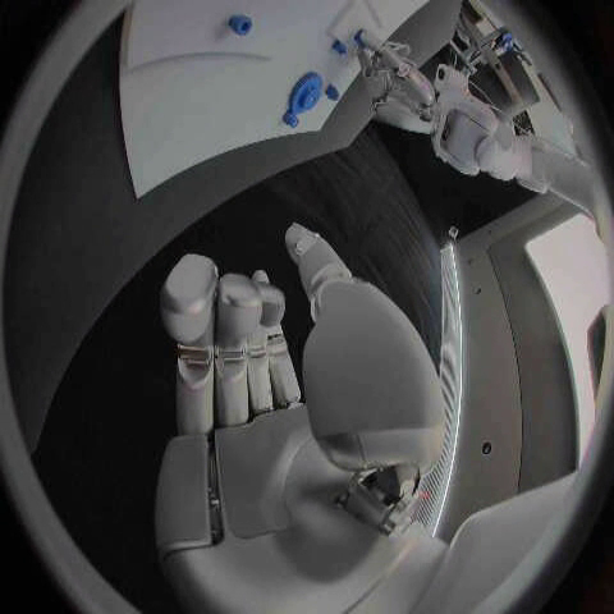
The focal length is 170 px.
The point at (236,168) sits 0.25 m from the camera.
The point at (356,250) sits 1.06 m from the camera.
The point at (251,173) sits 0.30 m from the camera.
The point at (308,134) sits 0.34 m from the camera.
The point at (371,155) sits 1.57 m from the camera.
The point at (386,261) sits 1.24 m from the camera.
